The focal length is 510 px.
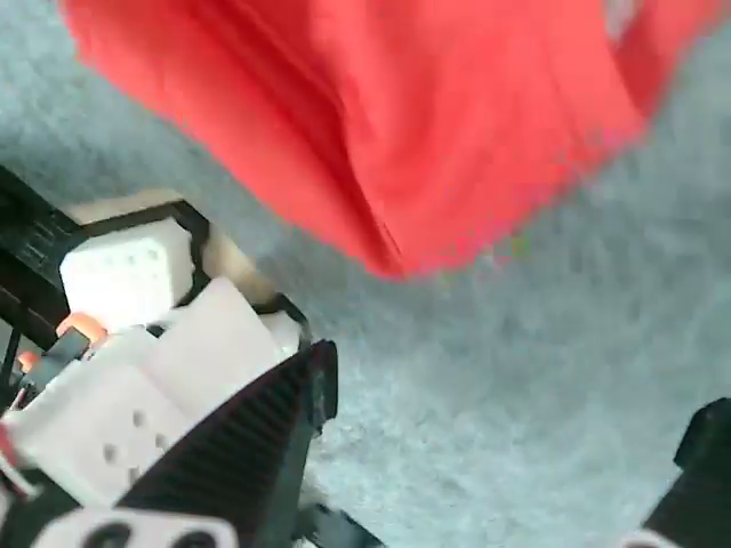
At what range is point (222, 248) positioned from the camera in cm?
20.1

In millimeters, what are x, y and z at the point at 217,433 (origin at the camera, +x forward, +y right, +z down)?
(96, -29, 29)

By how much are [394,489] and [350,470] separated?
2.4 cm

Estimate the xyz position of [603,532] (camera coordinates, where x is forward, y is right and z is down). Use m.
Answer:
(0.227, 0.100, 0.113)

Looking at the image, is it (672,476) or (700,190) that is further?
(672,476)

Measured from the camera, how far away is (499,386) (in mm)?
198

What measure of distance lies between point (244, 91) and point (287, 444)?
0.342 feet

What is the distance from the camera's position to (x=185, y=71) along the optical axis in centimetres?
14.9

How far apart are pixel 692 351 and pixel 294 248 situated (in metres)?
0.138

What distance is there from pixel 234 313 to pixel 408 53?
108 millimetres

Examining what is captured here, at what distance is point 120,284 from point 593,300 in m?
0.173

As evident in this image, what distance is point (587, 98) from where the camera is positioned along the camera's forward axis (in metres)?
0.133

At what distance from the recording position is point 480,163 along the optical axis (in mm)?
151

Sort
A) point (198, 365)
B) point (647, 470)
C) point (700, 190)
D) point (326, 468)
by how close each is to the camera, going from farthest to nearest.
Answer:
point (326, 468) → point (647, 470) → point (198, 365) → point (700, 190)

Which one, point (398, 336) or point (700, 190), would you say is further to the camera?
point (398, 336)

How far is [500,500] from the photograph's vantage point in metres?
0.236

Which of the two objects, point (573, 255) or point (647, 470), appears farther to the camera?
point (647, 470)

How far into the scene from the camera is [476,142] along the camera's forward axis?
0.484 ft

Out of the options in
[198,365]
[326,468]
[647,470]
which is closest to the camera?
[198,365]

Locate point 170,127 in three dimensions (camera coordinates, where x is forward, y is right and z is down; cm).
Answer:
(17.8, -7.0, -5.1)

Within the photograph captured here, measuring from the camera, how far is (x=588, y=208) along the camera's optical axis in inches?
5.93

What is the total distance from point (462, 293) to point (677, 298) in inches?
2.59

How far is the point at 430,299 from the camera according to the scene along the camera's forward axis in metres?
0.185
